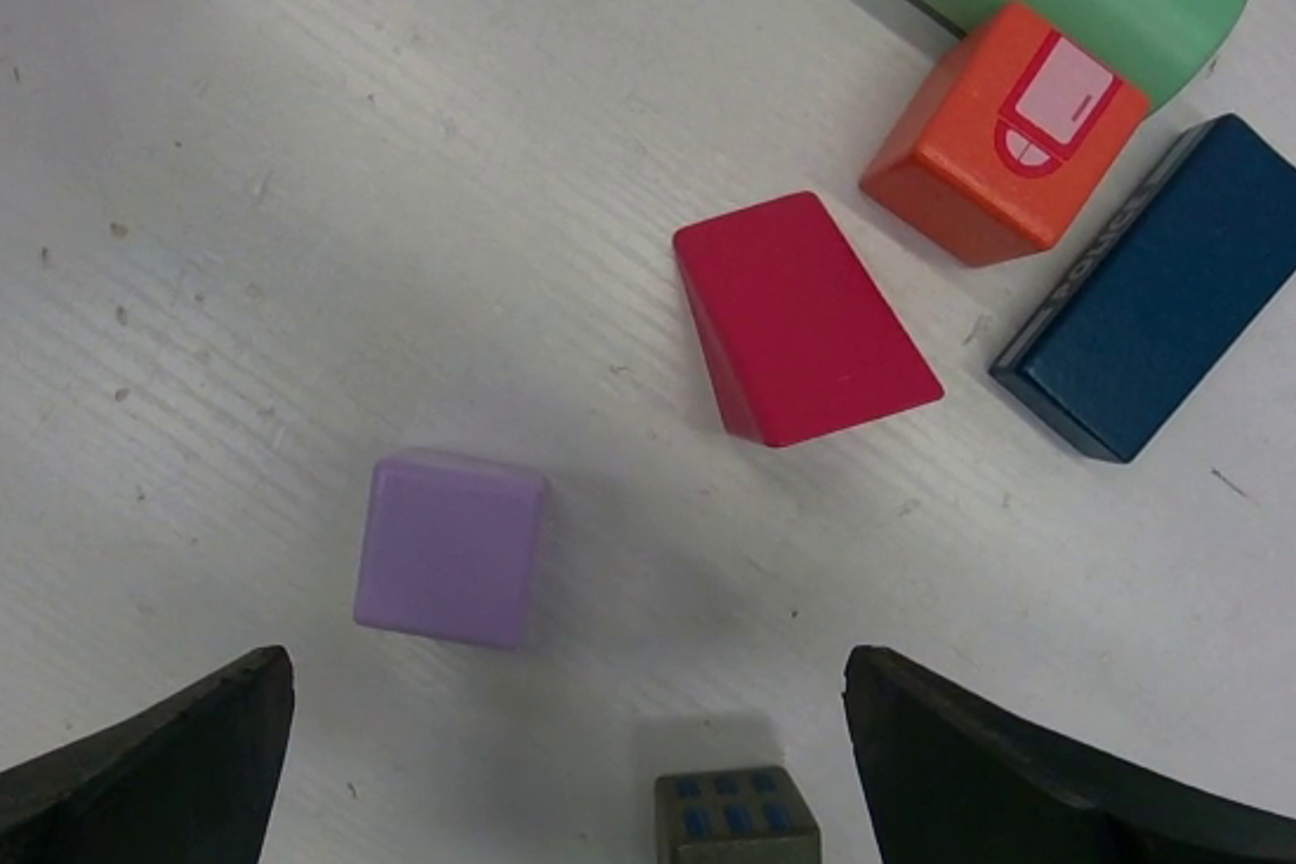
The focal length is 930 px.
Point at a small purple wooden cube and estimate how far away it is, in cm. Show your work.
Pixel: (455, 521)
Endpoints: (366, 535), (534, 559)
Size in pixels = √((534 − 366)² + (559 − 535)²) = 170 px
Physical size ≈ 2.9 cm
Distance from the camera = focal length × physical size ÷ size in pixels = 930 × 2.9 ÷ 170 = 15.9 cm
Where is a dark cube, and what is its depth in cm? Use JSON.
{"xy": [738, 834], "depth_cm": 17.0}
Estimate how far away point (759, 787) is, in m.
0.187
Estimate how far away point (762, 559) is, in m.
0.190
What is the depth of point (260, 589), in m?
0.189
